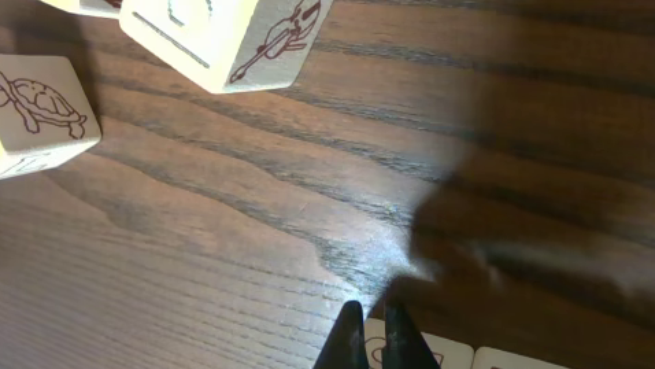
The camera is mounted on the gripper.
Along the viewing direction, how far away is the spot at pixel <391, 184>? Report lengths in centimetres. 11.1 centimetres.
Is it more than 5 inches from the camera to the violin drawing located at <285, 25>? No.
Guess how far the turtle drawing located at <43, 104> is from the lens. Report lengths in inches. 5.4 inches.
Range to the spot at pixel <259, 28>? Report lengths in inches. 3.5 inches.
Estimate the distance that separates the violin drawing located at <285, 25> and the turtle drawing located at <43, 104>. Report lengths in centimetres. 8.6 centimetres.
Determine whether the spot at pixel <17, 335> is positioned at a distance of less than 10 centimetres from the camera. No.
